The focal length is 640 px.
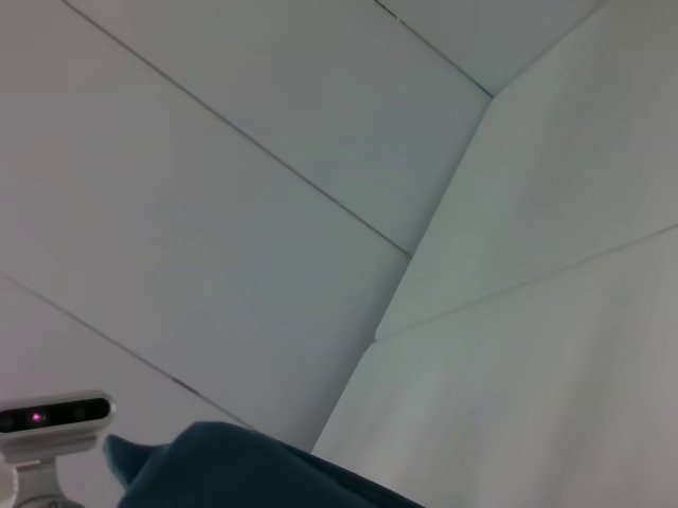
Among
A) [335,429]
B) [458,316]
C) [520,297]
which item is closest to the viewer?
[520,297]

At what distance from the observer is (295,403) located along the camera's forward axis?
39.95 inches

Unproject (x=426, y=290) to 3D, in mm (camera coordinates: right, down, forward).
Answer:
(119, 49, 939)

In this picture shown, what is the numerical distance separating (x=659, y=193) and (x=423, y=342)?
35.8 centimetres

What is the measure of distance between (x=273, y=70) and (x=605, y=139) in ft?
1.899

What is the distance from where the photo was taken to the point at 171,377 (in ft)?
3.163

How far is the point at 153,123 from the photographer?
1.010 meters

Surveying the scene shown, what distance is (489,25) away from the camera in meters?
1.125

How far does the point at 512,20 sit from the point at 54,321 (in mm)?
873

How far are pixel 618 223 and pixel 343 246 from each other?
551 mm

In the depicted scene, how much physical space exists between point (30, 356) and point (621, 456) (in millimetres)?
766

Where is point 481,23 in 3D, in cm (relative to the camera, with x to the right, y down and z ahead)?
(23.7, -40.8, 112.9)

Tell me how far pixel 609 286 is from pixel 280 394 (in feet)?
1.960

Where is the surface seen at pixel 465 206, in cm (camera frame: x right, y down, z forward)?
(19.0, -8.0, 101.5)

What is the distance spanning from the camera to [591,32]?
3.236 ft

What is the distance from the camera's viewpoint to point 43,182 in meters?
0.945

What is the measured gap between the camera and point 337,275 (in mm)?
1073

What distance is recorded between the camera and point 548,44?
3.647 feet

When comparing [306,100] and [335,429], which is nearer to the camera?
[335,429]

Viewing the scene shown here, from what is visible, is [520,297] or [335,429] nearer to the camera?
[520,297]

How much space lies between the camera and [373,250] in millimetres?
1102

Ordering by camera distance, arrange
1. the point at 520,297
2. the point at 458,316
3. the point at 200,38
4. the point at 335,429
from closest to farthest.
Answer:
1. the point at 520,297
2. the point at 458,316
3. the point at 335,429
4. the point at 200,38

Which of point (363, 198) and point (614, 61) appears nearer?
point (614, 61)
